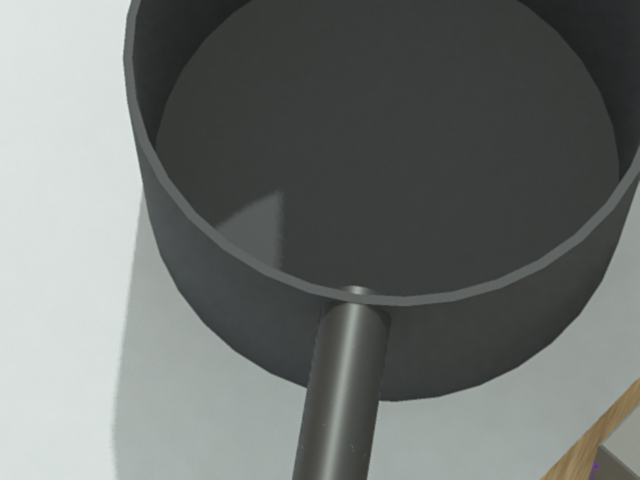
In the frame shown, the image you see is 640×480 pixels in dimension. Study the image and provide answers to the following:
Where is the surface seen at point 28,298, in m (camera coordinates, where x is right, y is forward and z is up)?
(-0.098, 0.999, -0.020)

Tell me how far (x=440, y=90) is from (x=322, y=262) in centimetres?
7.6

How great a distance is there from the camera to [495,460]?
3.211 ft

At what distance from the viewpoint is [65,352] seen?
99.2 cm

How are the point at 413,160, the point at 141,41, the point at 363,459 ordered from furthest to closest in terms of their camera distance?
the point at 413,160 > the point at 141,41 > the point at 363,459

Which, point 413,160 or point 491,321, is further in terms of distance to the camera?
point 413,160

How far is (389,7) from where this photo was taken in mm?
1037

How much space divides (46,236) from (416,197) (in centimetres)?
12.6

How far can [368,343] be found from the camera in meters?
0.892

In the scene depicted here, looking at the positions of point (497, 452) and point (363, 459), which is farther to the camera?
point (497, 452)

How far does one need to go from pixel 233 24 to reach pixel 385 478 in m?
0.172

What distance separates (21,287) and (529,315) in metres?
0.177

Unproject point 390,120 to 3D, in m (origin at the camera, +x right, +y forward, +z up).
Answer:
(0.024, 1.021, 0.041)

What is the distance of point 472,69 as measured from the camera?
1028mm

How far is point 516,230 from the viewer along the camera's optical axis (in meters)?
1.005

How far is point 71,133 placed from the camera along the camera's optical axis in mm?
1022

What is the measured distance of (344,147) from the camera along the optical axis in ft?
3.335

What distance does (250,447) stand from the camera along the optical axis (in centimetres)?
98.0

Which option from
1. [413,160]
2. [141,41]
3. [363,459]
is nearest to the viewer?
[363,459]

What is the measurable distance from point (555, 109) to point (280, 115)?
0.310ft

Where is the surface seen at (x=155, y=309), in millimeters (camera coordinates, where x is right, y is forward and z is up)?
(-55, 998, -23)

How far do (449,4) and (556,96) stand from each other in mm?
51
